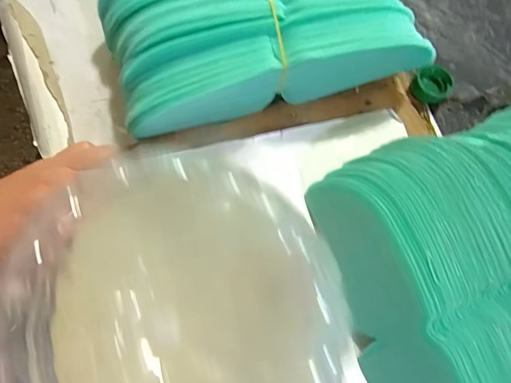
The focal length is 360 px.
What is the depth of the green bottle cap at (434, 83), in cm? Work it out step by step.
Opposite edges: (409, 85), (453, 85)
Actual span ≈ 3.8 cm
Span in the image = 453 - 409 = 44 px
Distance = focal length × actual span / span in the image = 360 × 3.8 / 44 = 31.1 cm
